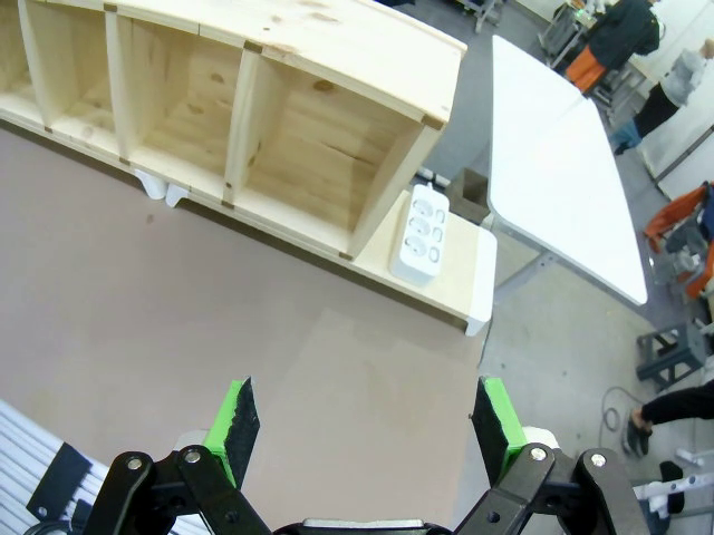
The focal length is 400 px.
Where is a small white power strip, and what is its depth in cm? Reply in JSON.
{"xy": [417, 253], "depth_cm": 60.2}
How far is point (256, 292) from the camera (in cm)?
58.4
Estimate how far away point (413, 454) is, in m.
0.55
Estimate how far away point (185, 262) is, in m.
0.57
